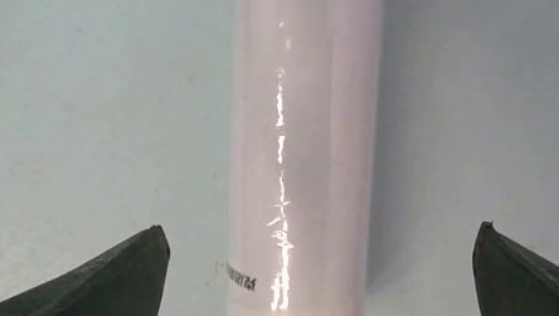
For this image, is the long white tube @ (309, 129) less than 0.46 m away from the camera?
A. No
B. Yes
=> B. Yes
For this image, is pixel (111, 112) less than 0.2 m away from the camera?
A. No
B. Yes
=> A. No
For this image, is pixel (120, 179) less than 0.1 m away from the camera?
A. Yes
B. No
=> B. No
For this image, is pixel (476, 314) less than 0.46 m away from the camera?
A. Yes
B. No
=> A. Yes
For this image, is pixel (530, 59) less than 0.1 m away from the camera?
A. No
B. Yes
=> A. No
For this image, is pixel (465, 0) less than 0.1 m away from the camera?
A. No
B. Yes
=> A. No
